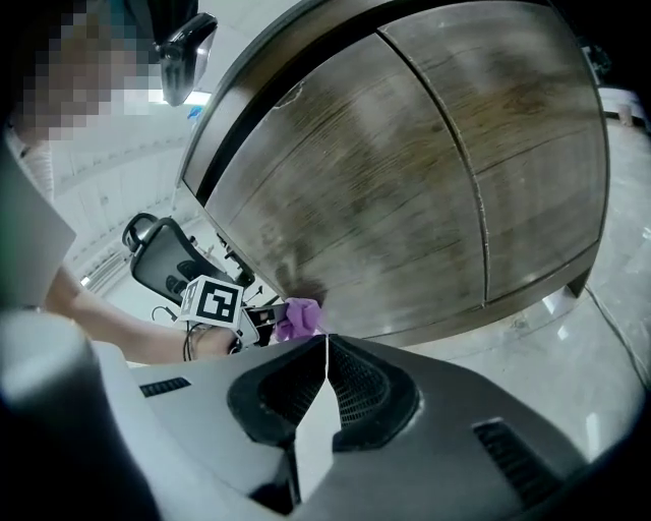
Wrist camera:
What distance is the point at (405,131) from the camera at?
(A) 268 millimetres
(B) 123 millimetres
B
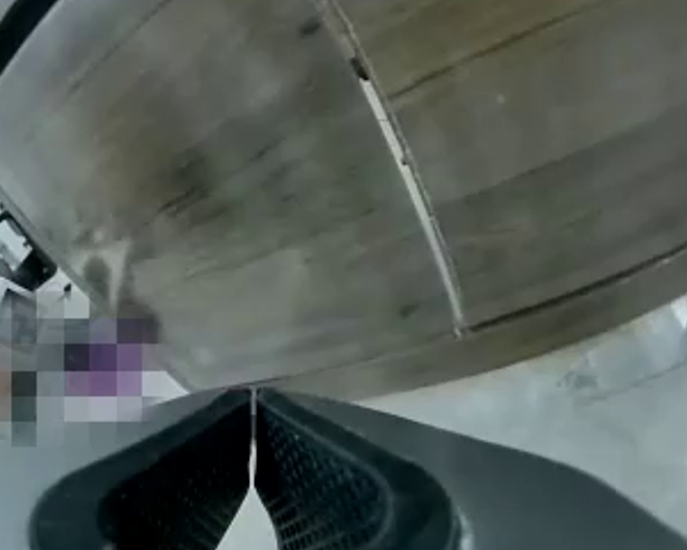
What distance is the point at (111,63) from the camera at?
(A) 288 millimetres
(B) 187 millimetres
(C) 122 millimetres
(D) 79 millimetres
B
